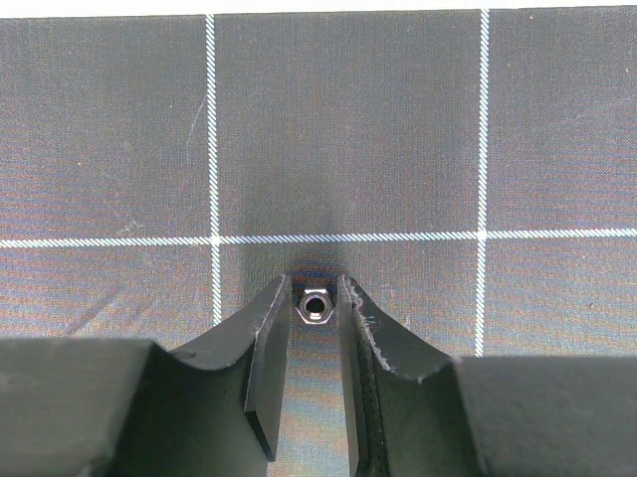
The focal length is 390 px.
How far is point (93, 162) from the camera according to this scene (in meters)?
0.148

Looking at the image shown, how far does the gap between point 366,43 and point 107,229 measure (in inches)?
4.80

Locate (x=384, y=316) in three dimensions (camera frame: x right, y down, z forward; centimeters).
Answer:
(1.7, 2.0, 10.0)

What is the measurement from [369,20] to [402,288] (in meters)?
0.103

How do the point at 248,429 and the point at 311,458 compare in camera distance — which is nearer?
the point at 248,429

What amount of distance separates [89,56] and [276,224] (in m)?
0.095

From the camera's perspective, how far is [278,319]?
10.4 centimetres

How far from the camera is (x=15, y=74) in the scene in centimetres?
14.6

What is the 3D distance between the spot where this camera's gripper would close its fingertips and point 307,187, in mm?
37

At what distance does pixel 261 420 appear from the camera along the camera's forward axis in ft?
0.253

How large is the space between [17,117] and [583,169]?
0.718 feet

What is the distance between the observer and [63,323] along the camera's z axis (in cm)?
15.2

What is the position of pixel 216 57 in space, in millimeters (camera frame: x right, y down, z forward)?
(-39, -68, 146)

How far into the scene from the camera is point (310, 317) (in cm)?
14.9

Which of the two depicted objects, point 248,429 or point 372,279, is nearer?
point 248,429

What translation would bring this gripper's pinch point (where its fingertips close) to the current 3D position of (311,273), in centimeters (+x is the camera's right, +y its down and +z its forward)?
(-0.1, -0.4, 0.3)

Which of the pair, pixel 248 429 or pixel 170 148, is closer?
pixel 248 429

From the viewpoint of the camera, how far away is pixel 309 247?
0.151m

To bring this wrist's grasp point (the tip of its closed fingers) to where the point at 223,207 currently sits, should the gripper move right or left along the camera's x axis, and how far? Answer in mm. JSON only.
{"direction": "left", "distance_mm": 34}

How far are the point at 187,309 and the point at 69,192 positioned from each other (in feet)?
0.210

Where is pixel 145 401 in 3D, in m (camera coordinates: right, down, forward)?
(-0.015, 0.015, 0.034)

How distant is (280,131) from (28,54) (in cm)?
9.9

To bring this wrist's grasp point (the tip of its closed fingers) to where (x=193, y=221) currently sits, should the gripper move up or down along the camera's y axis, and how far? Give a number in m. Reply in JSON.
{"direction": "up", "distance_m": 0.024}

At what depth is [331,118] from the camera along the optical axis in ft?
0.485

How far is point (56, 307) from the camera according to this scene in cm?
15.1
